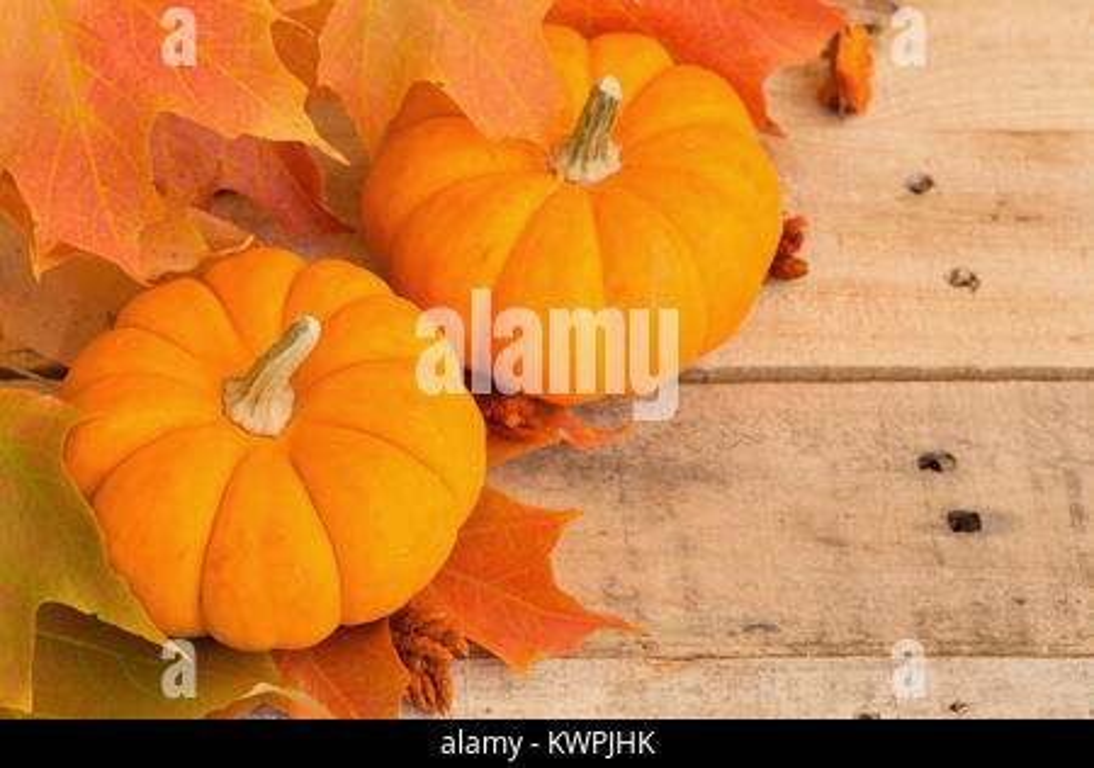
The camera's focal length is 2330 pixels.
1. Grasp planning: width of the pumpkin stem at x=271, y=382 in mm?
11 millimetres.
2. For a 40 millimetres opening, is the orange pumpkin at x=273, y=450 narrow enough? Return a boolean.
False
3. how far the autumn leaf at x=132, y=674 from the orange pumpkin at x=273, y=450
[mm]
52 millimetres.
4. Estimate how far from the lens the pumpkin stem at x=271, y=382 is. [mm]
465 millimetres.
